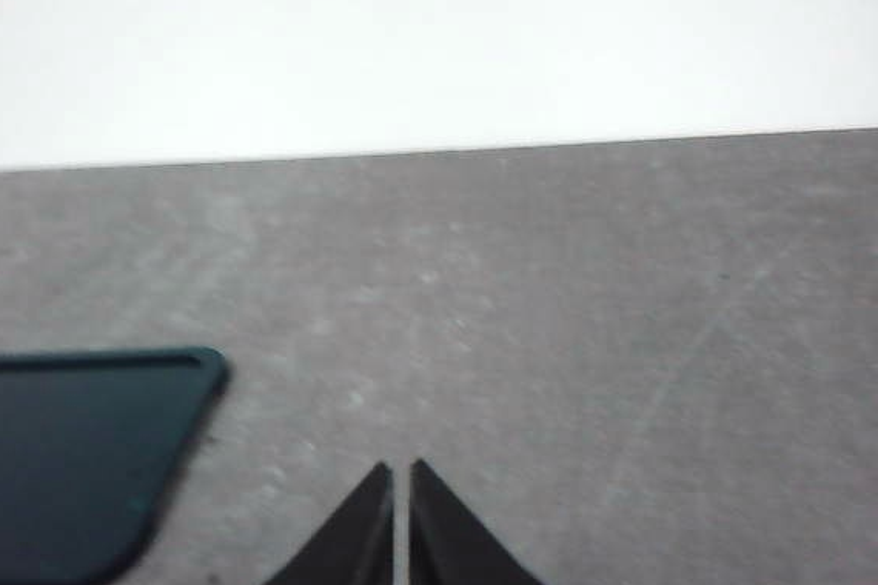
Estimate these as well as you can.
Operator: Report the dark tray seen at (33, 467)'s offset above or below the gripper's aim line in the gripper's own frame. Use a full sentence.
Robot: For the arm to point straight at the dark tray seen at (33, 467), its up/down shift in the gripper frame is 11.3 cm down.
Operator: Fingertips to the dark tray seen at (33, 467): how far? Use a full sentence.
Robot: From the end effector fingertips to the dark tray seen at (33, 467) it is 27.2 cm.
